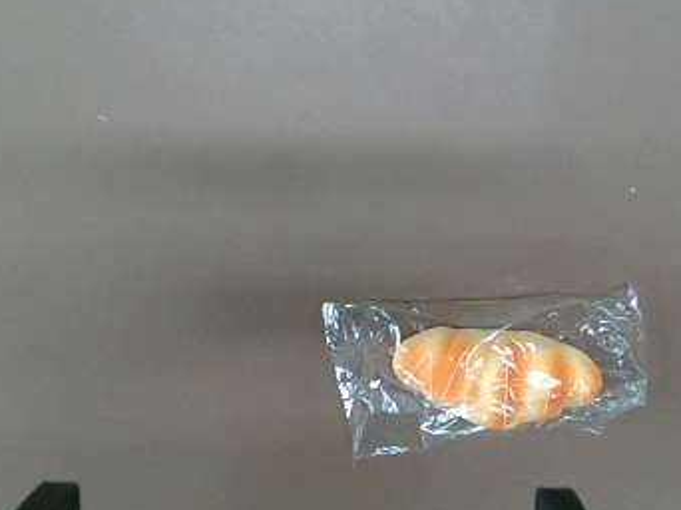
Q: Quick one: fingertip distance to the bread roll? Roughly is fine.
A: My estimate: 13 in.
